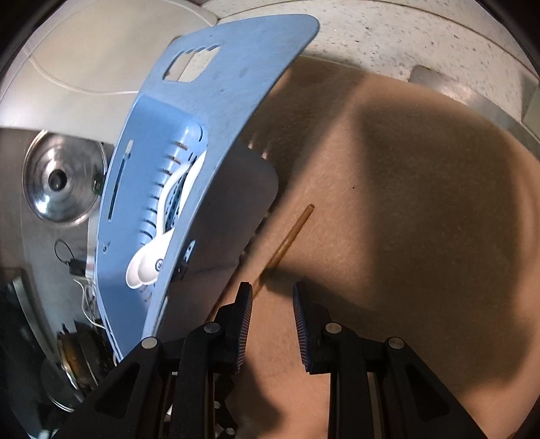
(1) Is the chopstick at x=287, y=240 or the point at x=216, y=101 the nearer one?
Solution: The point at x=216, y=101
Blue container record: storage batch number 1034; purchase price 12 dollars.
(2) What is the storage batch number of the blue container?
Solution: The storage batch number of the blue container is 1034.
(3) Estimate the real-world distance between the point at x=216, y=101 and the spot at pixel x=301, y=60. A rough figure will do.
Solution: 11 centimetres
(4) Does the spot at pixel x=294, y=185 fall at a range of less than 30 centimetres from the camera? Yes or no?
Solution: Yes
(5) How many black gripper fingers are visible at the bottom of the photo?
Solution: Two fingers.
(6) what depth is the spot at pixel x=161, y=205 at
A rough figure will do.
Solution: 18 centimetres
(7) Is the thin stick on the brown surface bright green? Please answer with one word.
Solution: No
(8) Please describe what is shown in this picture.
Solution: A black two-fingered gripper is positioned above a brown surface on which a thin brown stick lies beside a blue and grey container holding white utensils.
